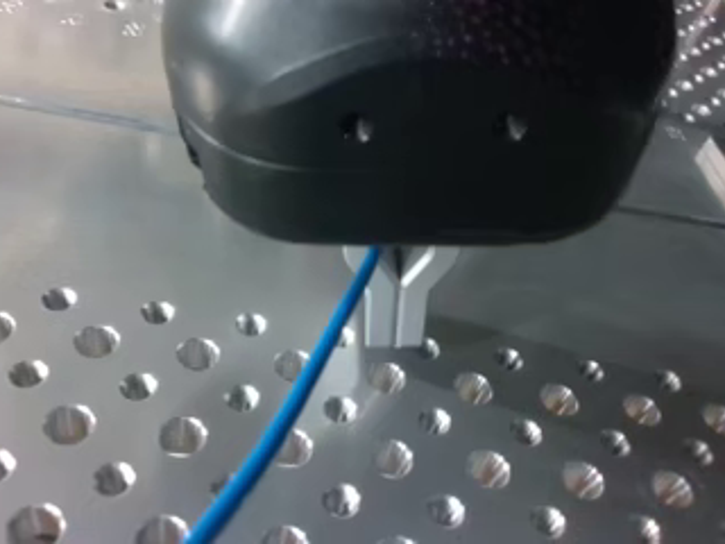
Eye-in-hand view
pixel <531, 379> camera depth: 6.2 inches
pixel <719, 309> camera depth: 7.6 inches
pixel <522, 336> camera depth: 6.6 inches
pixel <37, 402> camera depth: 4.9 inches
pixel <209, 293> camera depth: 6.1 inches
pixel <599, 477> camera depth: 5.6 inches
